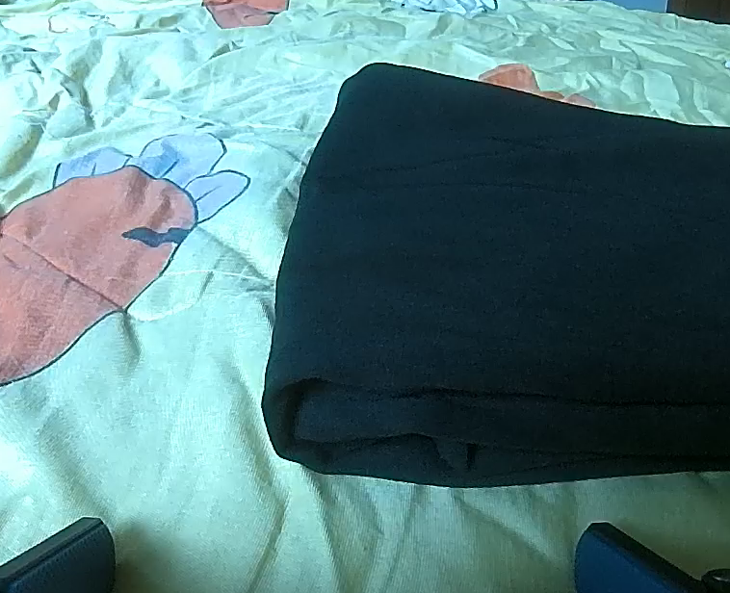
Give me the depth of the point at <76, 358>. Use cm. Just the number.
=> 19.2
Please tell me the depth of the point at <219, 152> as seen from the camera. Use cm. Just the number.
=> 29.9
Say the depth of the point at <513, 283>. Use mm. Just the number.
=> 188
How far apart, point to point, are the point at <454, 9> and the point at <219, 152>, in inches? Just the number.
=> 15.5
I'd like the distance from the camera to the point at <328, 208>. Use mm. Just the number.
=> 235
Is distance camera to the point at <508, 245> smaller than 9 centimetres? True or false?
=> false
